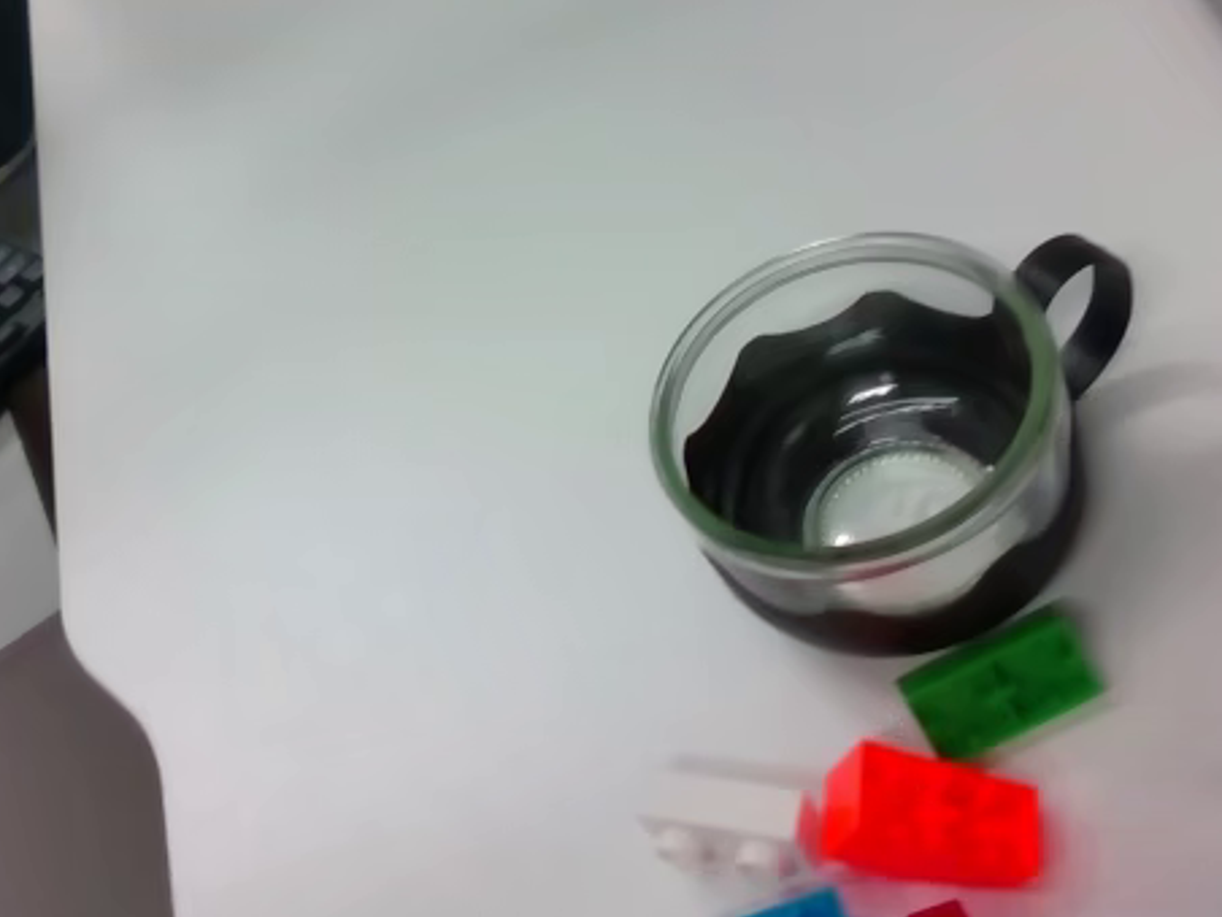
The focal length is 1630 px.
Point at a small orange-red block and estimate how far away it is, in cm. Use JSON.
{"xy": [909, 815], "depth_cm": 28.1}
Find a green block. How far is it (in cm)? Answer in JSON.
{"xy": [1017, 677], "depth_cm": 29.6}
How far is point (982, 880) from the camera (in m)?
0.280
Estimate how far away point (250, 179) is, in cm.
50.7
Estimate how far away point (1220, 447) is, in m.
0.314
